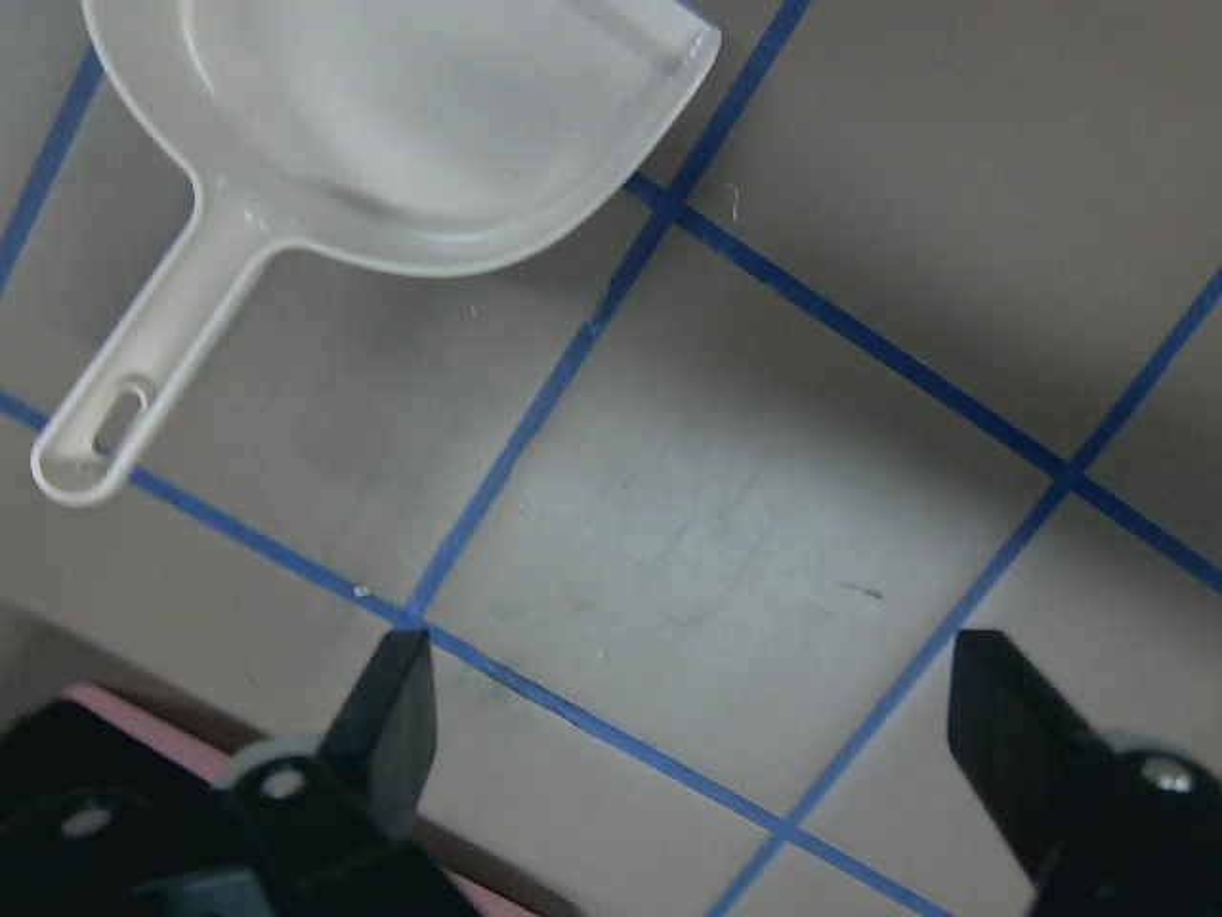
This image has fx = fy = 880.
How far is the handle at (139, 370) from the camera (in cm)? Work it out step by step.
Physical size ~ 16.4 cm
Edges: (54, 500), (249, 205)
Size in pixels = sqrt((249 - 54)**2 + (500 - 205)**2) = 354 px
Depth = focal length * physical size / size in pixels = 880 * 16.4 / 354 = 40.8 cm
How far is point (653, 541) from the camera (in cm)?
42.7
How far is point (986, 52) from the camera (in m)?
0.398
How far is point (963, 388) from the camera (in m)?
0.422
